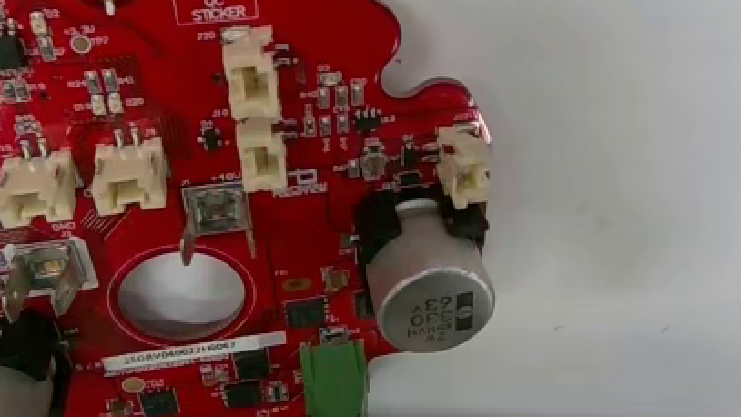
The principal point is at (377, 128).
Roughly where is the green connector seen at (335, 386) relative to the camera, in centimeters? Use x right, y down, z forward for the axes and give x, y, z.
[-0.7, 4.0, 11.1]
Express the location of the silver cylinder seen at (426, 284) relative to the camera as a 3D vector in centimeters, with the axes being x right, y down, z forward.
[0.6, 2.0, 9.0]
